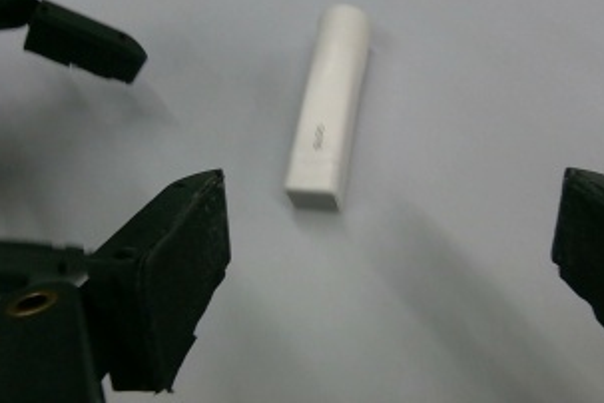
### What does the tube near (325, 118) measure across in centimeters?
Probably around 2.2 cm.

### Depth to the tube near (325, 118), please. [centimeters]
The camera is 16.5 cm from the tube near (325, 118).

